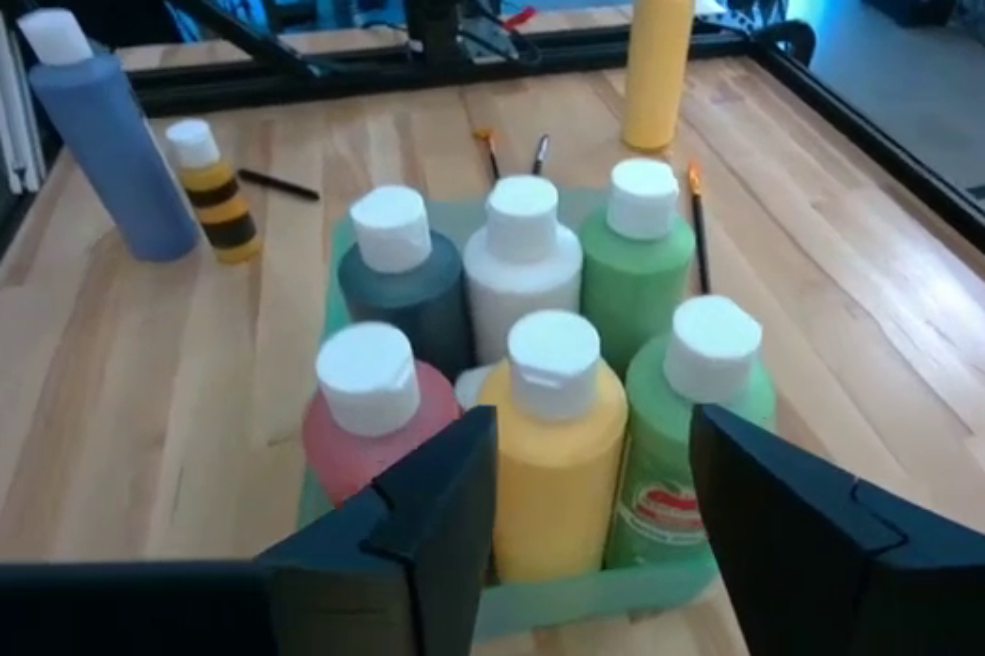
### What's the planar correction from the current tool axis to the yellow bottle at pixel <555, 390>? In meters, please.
left: 0.009 m, down: 0.021 m

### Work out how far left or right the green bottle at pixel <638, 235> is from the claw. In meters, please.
right: 0.025 m

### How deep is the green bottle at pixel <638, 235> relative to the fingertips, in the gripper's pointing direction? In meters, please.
approximately 0.148 m

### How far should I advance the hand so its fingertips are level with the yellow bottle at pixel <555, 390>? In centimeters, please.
approximately 6.2 cm

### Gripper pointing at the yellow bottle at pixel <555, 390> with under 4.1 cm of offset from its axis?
yes

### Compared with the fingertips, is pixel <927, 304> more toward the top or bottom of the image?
top

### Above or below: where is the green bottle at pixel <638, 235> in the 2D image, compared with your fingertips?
above

